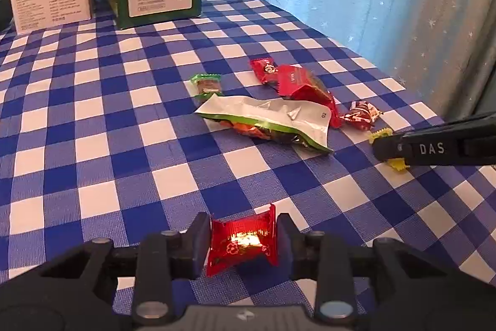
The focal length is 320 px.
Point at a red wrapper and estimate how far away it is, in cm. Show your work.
Pixel: (298, 84)
Opposite edges: (278, 73), (336, 108)
Apparent size = sqrt((336 - 278)**2 + (108 - 73)**2) = 68 px
Actual size ~ 6.1 cm
Distance = focal length * actual size / apparent size = 320 * 6.1 / 68 = 28.7 cm
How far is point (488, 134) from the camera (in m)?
0.118
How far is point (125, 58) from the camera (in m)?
0.332
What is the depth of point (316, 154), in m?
0.250
